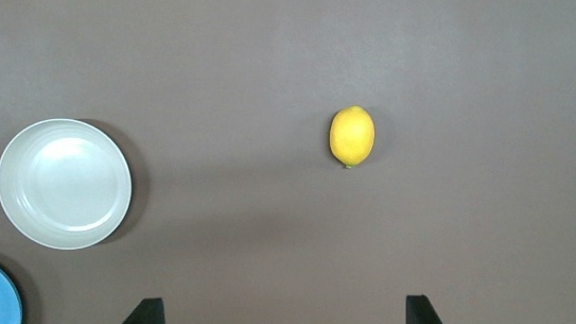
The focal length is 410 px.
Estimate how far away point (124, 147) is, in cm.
62.9
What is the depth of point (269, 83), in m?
0.62
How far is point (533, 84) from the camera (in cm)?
63.1
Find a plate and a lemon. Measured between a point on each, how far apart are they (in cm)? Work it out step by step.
Plate: at (64, 177), depth: about 62.3 cm
Lemon: at (351, 132), depth: about 57.3 cm
Offset across the image: about 44.0 cm
Depth offset = 62.3 - 57.3 = 5.0 cm
Total distance = sqrt(offset across the image^2 + depth offset^2) = sqrt(44.0^2 + 5.0^2) = 44.3 cm
